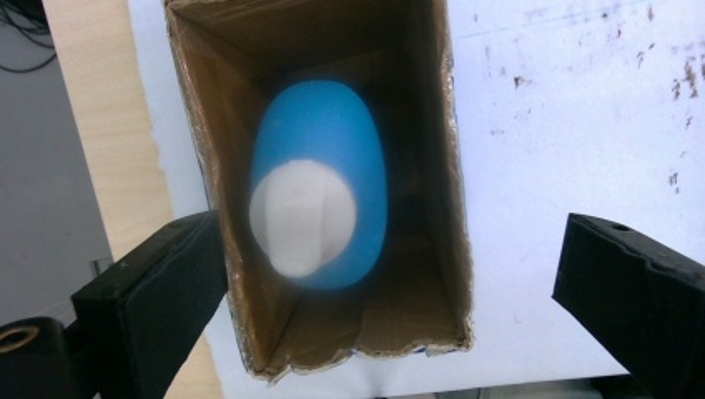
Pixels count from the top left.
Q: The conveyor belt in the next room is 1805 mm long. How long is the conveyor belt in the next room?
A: 1805 mm
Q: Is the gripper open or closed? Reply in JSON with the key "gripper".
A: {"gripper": "open"}
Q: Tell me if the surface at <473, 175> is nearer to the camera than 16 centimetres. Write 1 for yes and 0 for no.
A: 0
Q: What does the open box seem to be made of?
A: It seems to be made of brown cardboard.
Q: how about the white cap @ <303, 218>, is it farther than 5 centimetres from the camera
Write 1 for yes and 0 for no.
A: 1
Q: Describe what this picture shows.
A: A blue item with a round white part sits inside an open cardboard box on a white surface, with two black gripper fingers at the edges of the view.
